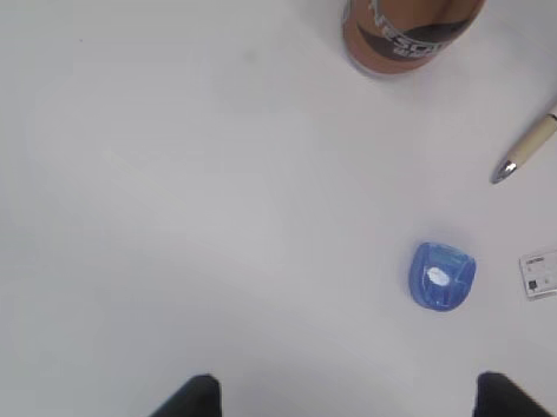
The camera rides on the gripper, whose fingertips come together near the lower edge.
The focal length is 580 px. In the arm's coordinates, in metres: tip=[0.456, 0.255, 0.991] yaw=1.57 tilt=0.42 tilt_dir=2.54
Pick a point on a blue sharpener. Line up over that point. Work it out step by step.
Blue sharpener: at (443, 277)
Where the gripper would land: (248, 304)
Error right in the picture ≈ 0.115 m
Error up in the picture ≈ 0.017 m
Picture right, in the arm's axes = (cos(yaw), sin(yaw)) = (cos(1.57), sin(1.57)) = (0.001, 1.000)
Picture up, in the arm's axes = (-sin(yaw), cos(yaw)) = (-1.000, 0.001)
Move = error right · picture right + error up · picture up = 0.115 · (0.001, 1.000) + 0.017 · (-1.000, 0.001) = (-0.017, 0.115) m
Target = tip + move = (0.456, 0.255) + (-0.017, 0.115) = (0.439, 0.370) m
Length of the move = √((-0.017)² + 0.115²) = 0.116 m
Lined up already (within 0.02 m)? 0.116 ≥ 0.02, so no
